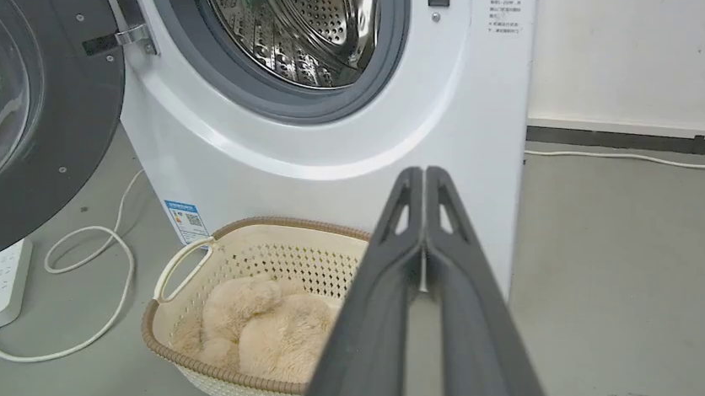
The depth at the surface at column 327, row 288 is 27.9 inches.
The distance between the lens and the surface at column 595, row 238 is 28.9 inches.
Checking the surface at column 564, row 182 against the surface at column 506, row 21, the one with less depth is the surface at column 506, row 21.
Looking through the camera, the surface at column 427, row 35 is about 16.8 inches away.
The surface at column 442, row 2 appears at a camera distance of 15.6 inches.
From where the picture was taken, the surface at column 637, row 235 is about 28.3 inches away.
Straight-line distance, the surface at column 564, row 182 to the surface at column 506, row 21: 24.4 inches.
